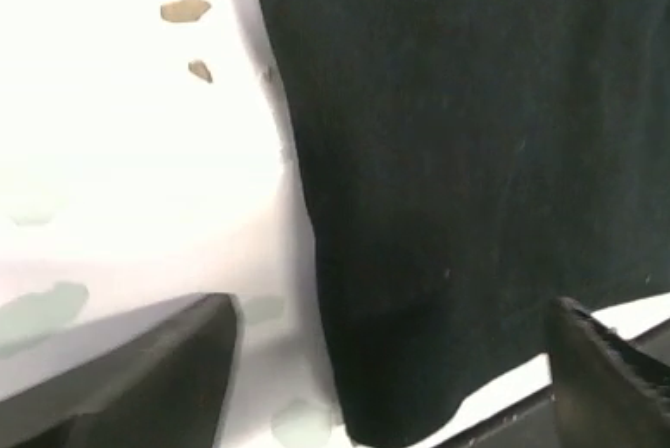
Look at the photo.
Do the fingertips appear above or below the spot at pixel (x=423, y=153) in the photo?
below
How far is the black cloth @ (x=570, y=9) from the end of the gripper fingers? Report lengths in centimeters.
9.3 centimeters
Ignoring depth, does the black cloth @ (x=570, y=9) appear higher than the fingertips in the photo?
yes
